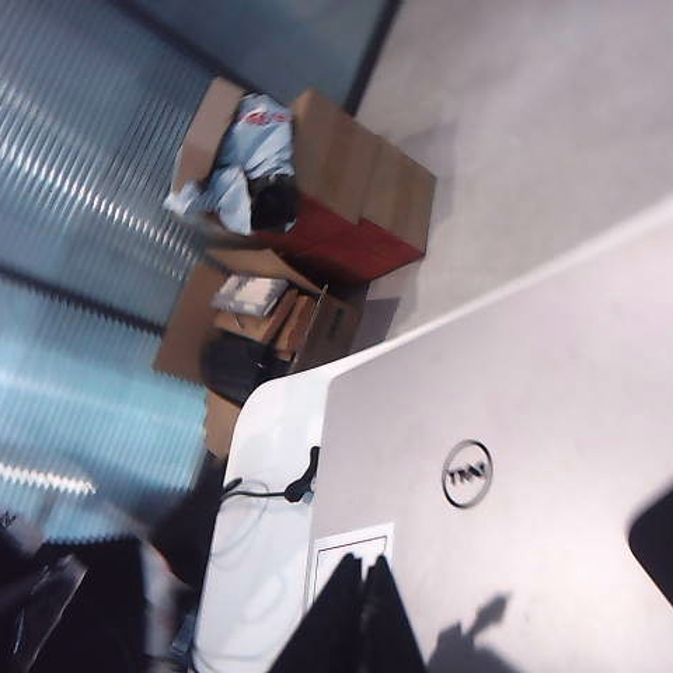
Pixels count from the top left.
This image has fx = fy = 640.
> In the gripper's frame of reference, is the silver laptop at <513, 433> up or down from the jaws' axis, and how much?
down by 6.0 in
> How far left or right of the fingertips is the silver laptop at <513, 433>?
right by 2.1 in
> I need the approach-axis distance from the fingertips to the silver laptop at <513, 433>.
~8.4 in
